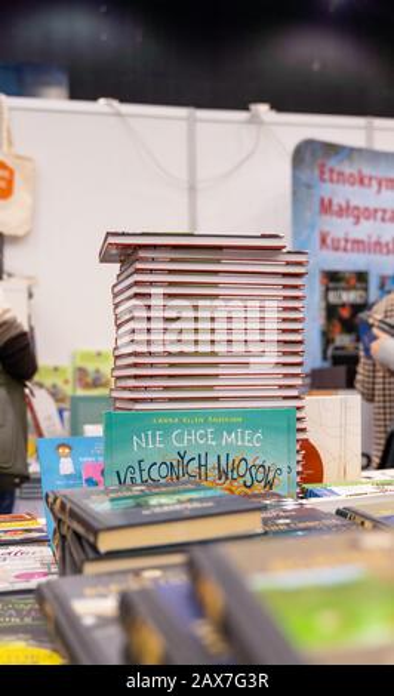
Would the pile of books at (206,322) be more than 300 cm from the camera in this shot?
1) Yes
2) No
2
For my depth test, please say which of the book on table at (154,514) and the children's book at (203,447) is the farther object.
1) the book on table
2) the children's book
2
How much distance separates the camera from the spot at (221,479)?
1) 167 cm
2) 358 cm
1
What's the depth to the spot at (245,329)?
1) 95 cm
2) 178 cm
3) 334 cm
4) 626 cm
2
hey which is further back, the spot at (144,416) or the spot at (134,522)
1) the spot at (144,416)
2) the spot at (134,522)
1
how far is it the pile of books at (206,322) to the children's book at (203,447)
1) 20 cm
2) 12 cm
1
